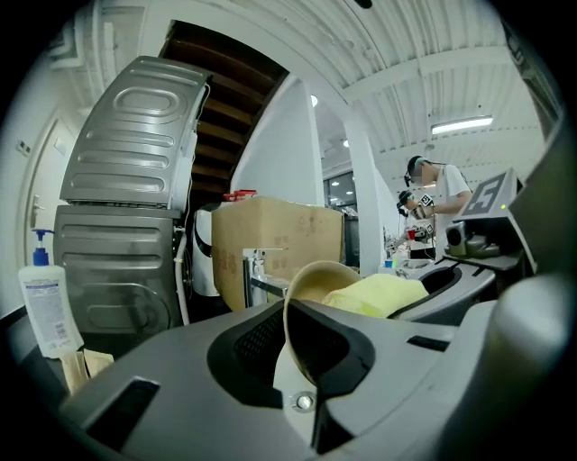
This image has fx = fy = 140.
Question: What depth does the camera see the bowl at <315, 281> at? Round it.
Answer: Approx. 6 inches.

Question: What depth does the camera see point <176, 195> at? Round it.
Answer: Approx. 17 inches.

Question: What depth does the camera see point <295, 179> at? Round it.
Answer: Approx. 41 inches.

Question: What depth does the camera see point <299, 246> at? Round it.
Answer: Approx. 19 inches.

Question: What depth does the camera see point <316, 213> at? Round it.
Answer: Approx. 21 inches.

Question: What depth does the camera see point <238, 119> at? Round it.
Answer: Approx. 46 inches.

